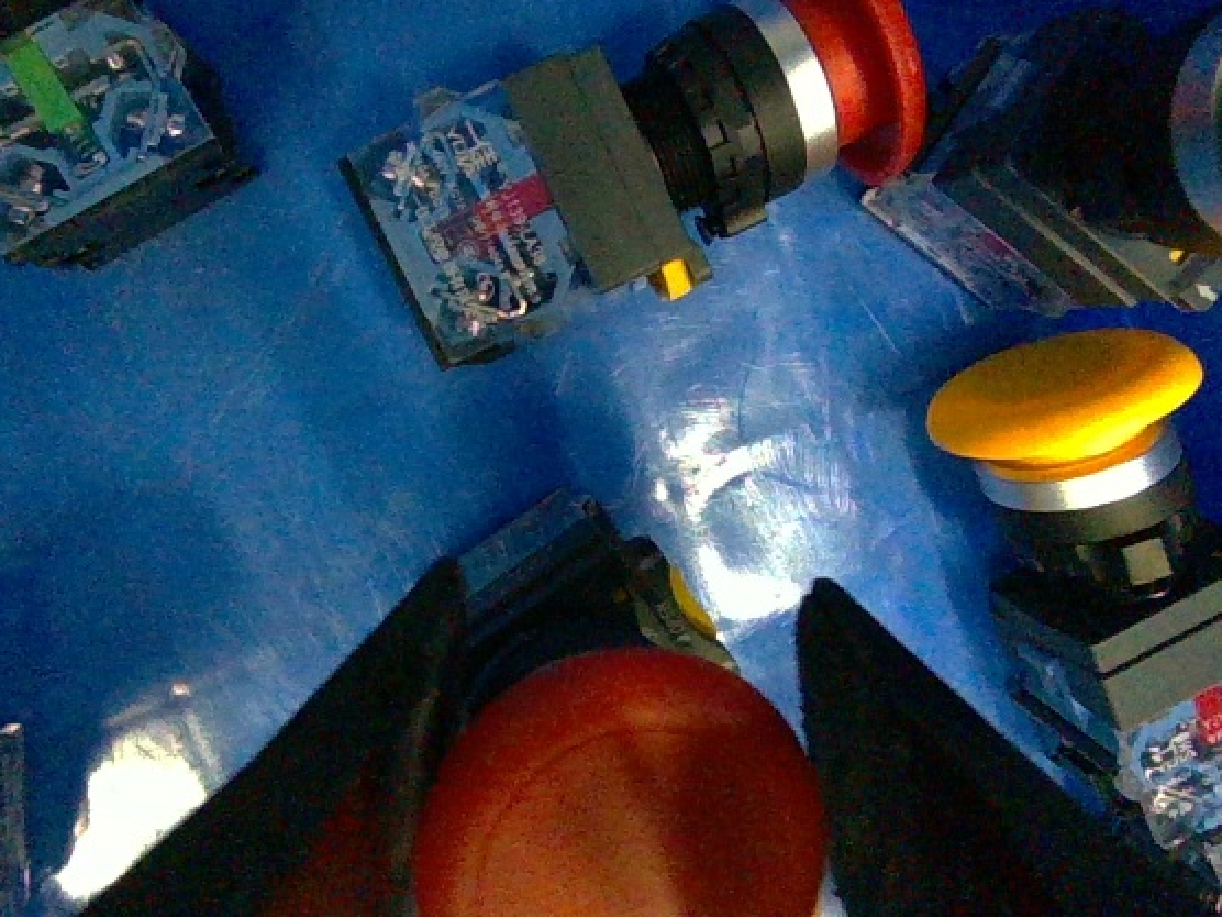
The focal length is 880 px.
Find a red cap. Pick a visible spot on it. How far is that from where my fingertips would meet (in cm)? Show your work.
Where the fingertips would meet: pixel (630, 586), depth ≈ 10.2 cm
Red cap: pixel (634, 783), depth ≈ 7.8 cm
Forward = object depth - fingertip depth = 7.8 - 10.2 = -2.4 cm
Right of the fingertips ≈ -0.2 cm
Down from the fingertips ≈ 1.3 cm
Distance = √(forward² + right² + down²) = √((-2.4)² + (-0.2)² + 1.3²) = 2.7 cm
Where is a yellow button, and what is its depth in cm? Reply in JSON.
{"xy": [1060, 401], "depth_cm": 12.7}
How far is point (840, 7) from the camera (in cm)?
12.1
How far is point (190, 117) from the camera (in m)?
0.117
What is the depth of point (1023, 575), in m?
0.154
